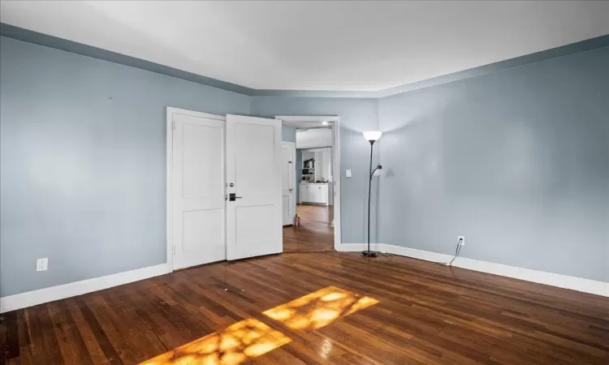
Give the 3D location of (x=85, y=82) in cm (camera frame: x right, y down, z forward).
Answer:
(-238, -109, 326)

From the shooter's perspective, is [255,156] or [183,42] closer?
[183,42]

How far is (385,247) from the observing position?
192 inches

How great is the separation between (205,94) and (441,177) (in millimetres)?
3595

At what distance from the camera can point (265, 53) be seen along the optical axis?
328 cm

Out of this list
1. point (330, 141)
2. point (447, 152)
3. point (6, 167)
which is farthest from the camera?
point (330, 141)

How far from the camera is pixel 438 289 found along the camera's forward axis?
3242 millimetres

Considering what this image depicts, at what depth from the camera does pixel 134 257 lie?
360cm

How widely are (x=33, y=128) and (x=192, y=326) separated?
97.2 inches

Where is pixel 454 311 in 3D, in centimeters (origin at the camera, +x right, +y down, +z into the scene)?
(135, 117, 270)

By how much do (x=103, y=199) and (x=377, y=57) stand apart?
11.4ft

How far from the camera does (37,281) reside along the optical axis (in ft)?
9.62

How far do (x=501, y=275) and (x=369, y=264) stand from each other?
5.24 ft

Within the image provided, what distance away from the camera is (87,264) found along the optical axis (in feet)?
10.6

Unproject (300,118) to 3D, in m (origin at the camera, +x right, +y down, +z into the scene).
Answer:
(-0.07, -1.07, 4.97)

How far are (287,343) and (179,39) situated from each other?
290 centimetres

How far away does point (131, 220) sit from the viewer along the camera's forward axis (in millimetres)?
3572

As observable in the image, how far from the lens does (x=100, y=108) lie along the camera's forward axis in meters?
3.36

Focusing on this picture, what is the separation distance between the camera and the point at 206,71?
3.85m

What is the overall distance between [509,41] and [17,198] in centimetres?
503

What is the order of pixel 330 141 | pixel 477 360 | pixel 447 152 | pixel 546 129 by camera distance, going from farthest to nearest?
pixel 330 141
pixel 447 152
pixel 546 129
pixel 477 360

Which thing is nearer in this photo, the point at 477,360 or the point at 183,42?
the point at 477,360

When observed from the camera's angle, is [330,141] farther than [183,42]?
Yes
